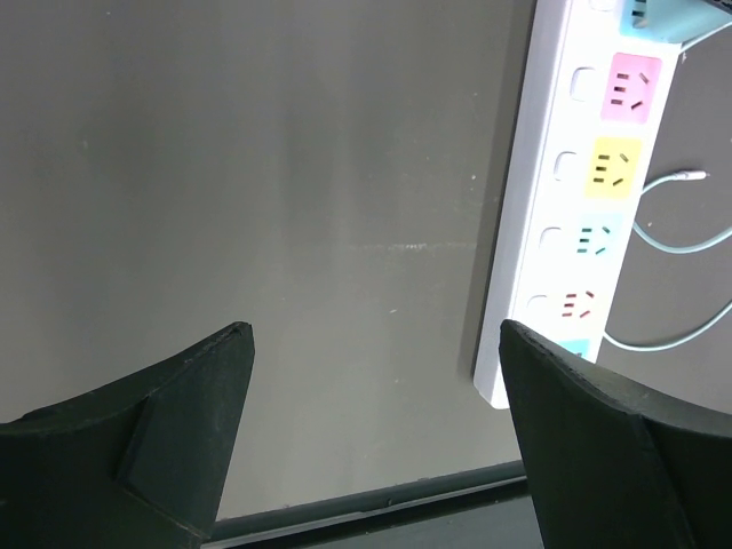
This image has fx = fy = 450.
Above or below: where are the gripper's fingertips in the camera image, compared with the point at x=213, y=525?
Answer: above
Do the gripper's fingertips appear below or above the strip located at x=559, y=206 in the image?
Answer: below
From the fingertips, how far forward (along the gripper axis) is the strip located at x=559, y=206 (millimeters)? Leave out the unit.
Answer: 112
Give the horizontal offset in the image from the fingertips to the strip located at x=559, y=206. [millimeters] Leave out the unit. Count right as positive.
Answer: +105
